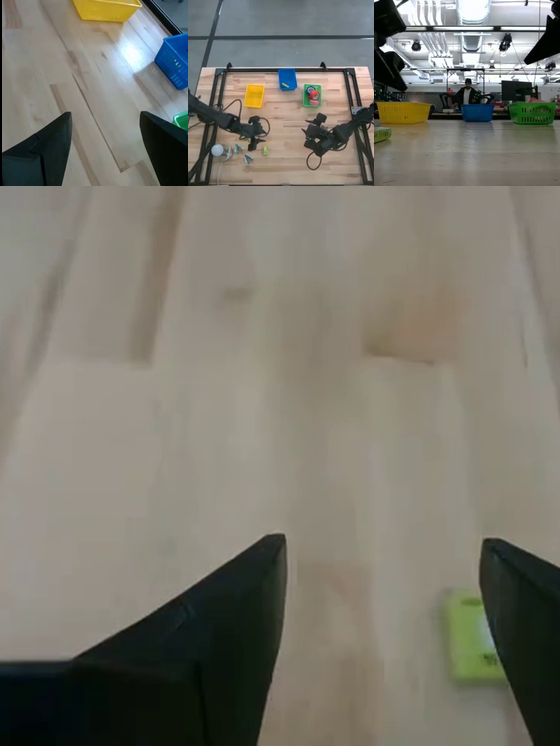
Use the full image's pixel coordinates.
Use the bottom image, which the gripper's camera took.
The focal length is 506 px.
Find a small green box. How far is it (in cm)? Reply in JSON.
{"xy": [468, 637], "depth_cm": 16.2}
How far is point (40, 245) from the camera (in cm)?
22.6
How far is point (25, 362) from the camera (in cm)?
19.8
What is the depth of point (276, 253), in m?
0.244
